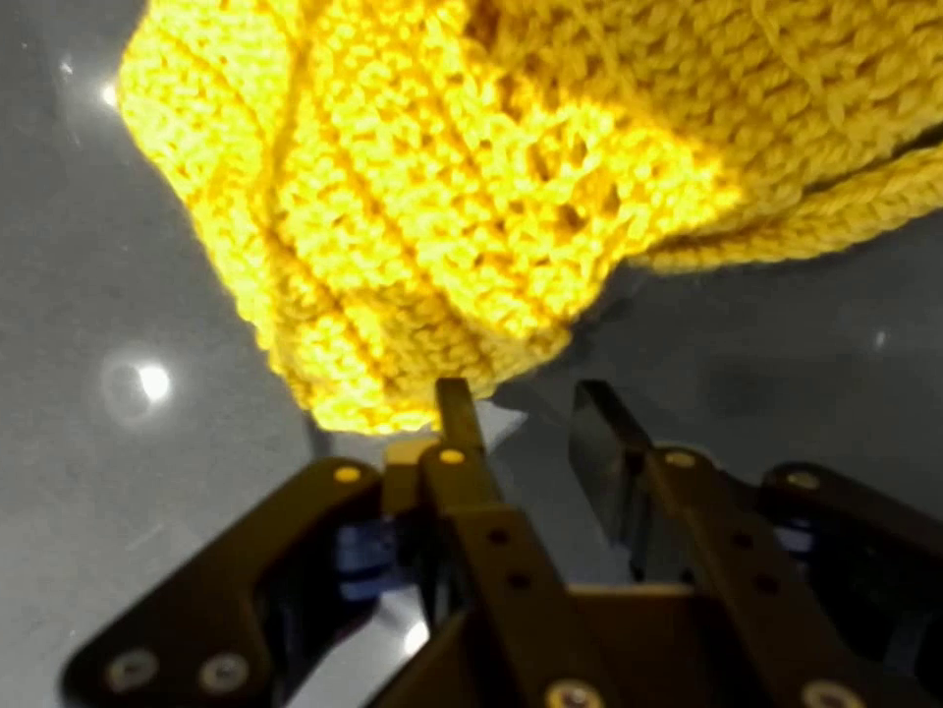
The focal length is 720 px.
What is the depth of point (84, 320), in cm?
25.9
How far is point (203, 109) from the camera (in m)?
0.187
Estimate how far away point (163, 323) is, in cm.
24.6
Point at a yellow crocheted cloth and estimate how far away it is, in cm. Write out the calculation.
Position in the image: (423, 153)
Edge pixels: (193, 216), (916, 216)
Size in the image = 916 - 193 = 723 px
Physical size ≈ 16.9 cm
Depth = focal length * physical size / size in the image = 720 * 16.9 / 723 = 16.8 cm
